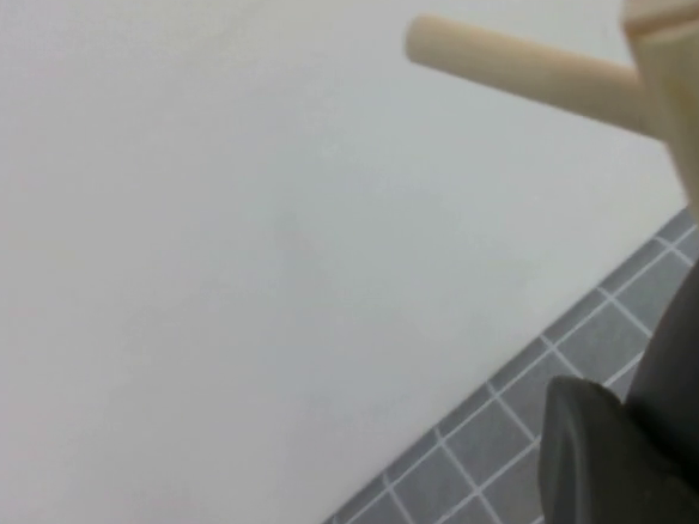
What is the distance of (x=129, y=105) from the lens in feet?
1.16

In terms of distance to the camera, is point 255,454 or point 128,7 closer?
point 128,7

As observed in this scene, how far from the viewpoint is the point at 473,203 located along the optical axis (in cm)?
45.6

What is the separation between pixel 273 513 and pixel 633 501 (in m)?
0.48

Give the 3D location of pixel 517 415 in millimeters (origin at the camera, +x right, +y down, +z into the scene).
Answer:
(114, 104, 490)

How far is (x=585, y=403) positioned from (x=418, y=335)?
388 mm

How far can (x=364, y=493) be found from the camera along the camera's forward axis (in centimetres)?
53.3

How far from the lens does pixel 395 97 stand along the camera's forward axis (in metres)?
0.40

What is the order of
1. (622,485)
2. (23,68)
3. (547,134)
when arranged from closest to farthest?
(622,485) → (23,68) → (547,134)

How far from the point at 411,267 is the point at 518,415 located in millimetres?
129

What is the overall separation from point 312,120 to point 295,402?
0.630 ft

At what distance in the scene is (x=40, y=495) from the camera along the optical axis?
1.430 ft

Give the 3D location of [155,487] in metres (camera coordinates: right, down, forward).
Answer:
(-0.126, 0.147, 0.470)

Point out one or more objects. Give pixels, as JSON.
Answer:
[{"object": "stand peg", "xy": [520, 67]}]

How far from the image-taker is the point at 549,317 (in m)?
0.52

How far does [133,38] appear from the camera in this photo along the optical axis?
34.1 cm

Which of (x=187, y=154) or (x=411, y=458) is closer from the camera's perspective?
(x=187, y=154)

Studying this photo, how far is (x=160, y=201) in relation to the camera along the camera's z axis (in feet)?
1.25
